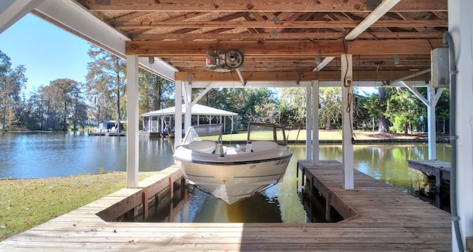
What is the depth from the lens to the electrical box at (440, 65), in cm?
222.7
